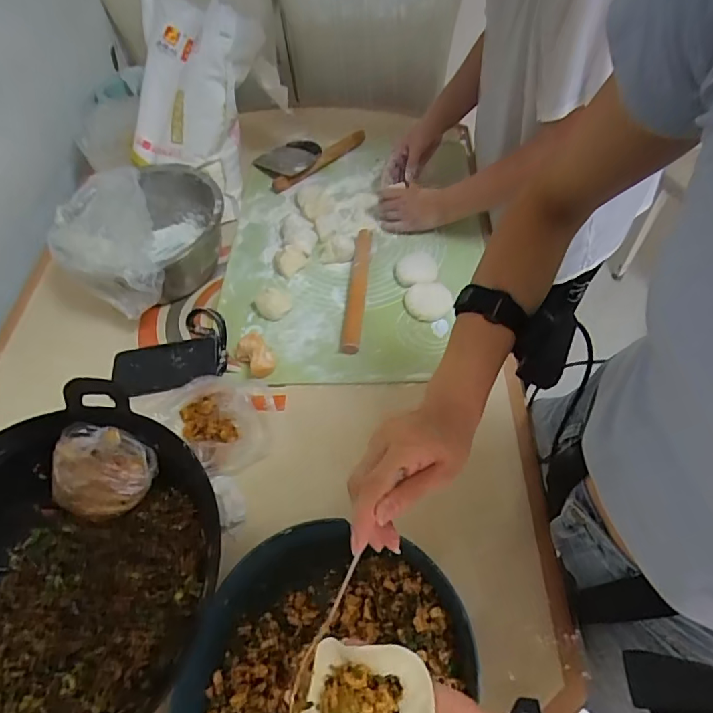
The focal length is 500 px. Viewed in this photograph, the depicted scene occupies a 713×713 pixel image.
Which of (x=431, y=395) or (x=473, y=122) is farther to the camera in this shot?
(x=473, y=122)

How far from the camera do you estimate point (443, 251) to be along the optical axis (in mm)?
884

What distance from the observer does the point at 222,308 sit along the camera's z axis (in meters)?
0.867

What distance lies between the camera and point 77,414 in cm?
59.1

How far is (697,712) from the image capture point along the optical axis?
0.307 meters

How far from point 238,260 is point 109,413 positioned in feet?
1.324

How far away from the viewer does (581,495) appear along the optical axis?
463 mm

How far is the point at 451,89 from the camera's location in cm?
92.8

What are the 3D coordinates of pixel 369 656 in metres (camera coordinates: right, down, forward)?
(0.010, 0.239, 0.402)

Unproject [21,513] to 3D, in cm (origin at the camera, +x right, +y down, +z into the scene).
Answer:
(-40.4, 18.9, 60.8)

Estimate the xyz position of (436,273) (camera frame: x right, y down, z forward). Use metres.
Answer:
(0.137, -0.143, 0.866)

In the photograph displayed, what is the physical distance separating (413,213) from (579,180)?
1.709 feet

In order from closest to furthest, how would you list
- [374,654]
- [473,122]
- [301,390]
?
[374,654], [301,390], [473,122]

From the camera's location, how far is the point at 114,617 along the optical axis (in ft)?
1.808

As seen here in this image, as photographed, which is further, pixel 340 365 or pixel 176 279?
pixel 176 279

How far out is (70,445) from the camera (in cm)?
57.6

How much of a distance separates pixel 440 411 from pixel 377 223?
2.123 ft

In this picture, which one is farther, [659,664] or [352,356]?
[352,356]

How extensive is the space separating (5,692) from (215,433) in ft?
1.106

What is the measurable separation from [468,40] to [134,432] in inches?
50.70

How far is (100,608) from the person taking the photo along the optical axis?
0.564m

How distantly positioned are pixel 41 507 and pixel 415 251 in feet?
2.217

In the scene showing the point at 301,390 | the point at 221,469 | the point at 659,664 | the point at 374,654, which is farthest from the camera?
the point at 301,390
